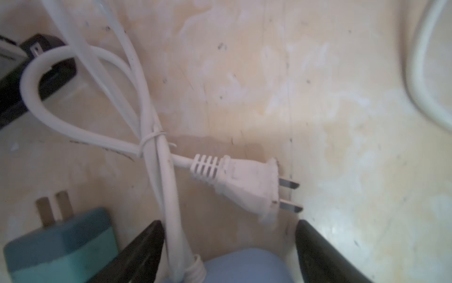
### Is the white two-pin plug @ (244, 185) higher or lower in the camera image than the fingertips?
higher

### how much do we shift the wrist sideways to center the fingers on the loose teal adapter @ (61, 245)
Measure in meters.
left: 0.083 m

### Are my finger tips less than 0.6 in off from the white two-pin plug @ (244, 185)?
no

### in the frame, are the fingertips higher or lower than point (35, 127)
lower

